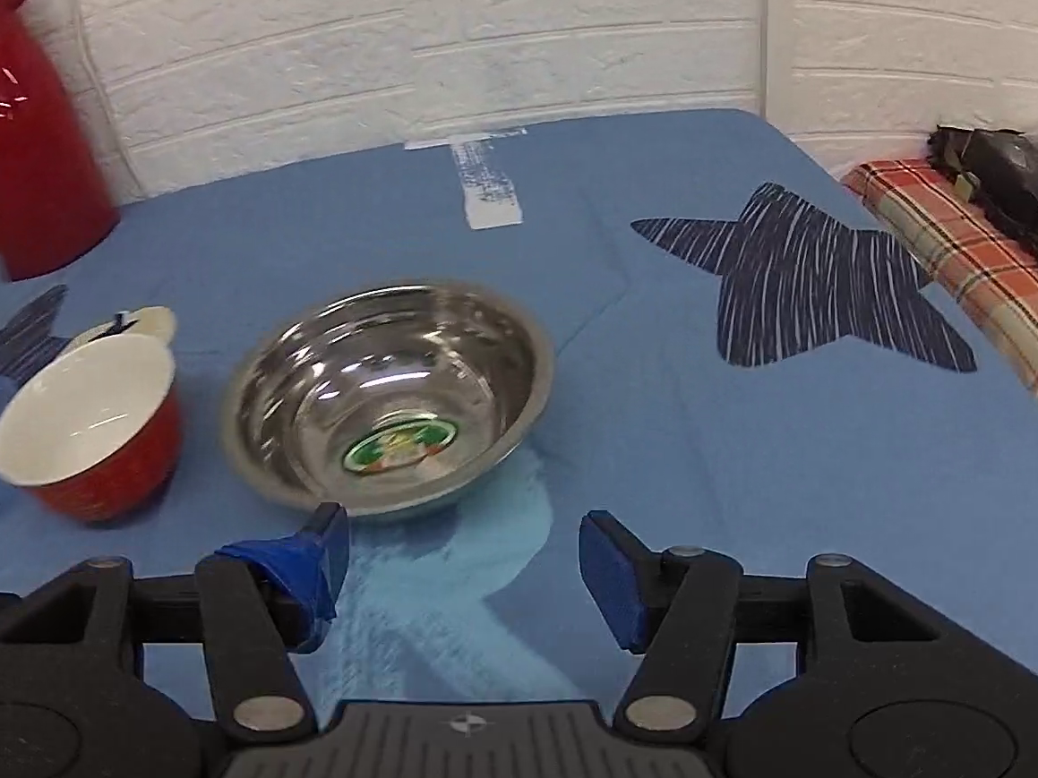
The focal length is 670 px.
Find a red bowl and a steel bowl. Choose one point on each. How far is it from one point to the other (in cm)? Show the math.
Red bowl: pixel (90, 437), depth ≈ 32.5 cm
Steel bowl: pixel (389, 397), depth ≈ 31.8 cm
Gap in the image plane ≈ 17.3 cm
Depth gap = 32.5 − 31.8 = 0.7 cm
Distance = √(gap in the image plane² + depth gap²) = √(17.3² + 0.7²) = 17.3 cm
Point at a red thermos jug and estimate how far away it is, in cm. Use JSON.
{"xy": [15, 142], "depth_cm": 49.0}
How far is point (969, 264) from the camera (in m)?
0.484
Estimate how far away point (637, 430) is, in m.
0.297
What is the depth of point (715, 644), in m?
0.069
